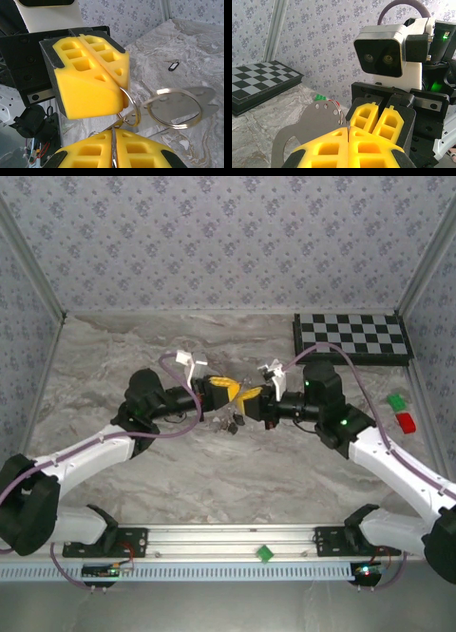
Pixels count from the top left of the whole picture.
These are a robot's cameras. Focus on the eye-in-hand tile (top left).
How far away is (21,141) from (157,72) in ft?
1.922

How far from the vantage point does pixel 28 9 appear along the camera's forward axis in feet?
0.332

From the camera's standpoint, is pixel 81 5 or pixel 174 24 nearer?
pixel 81 5

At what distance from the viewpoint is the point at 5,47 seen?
98 millimetres

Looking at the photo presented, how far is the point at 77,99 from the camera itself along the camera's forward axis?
0.250 feet

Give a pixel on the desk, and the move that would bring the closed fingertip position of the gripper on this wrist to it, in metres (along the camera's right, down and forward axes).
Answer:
(182, 42), offset (0.282, -0.206, 0.458)

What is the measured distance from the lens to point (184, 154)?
0.941 ft

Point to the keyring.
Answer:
[137, 106]

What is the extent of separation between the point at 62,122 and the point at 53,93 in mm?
421

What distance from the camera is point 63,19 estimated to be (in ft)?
0.382

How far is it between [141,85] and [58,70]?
0.425 metres

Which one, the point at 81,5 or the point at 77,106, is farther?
the point at 81,5

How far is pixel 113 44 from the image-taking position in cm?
10.1

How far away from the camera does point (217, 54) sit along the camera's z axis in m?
0.435

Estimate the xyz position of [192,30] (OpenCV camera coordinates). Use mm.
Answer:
(340, -227, 577)

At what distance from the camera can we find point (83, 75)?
0.236 feet

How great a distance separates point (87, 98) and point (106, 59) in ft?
0.104

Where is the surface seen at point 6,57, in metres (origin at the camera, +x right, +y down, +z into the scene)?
(-0.078, -0.020, 0.100)

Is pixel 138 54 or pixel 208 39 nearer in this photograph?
pixel 208 39
